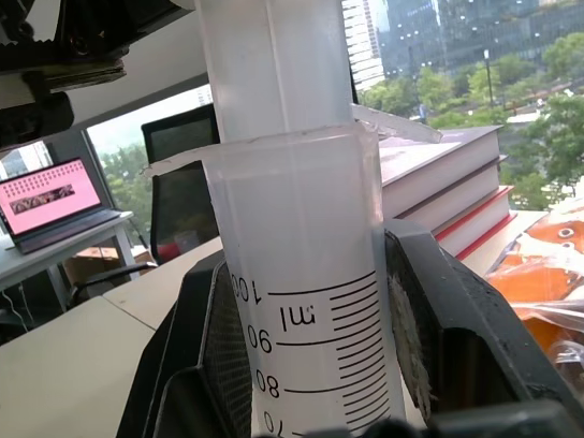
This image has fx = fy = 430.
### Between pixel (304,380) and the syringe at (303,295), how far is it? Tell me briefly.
It comes to 1.9 cm.

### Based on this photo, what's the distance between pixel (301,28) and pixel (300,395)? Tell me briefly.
~7.2 cm

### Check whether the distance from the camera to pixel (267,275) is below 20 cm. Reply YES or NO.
YES

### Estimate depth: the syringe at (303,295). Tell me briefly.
Somewhere near 8.1 cm.

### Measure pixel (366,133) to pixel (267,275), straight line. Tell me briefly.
Around 3.3 cm.

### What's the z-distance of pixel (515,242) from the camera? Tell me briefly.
Somewhere near 32.2 cm.

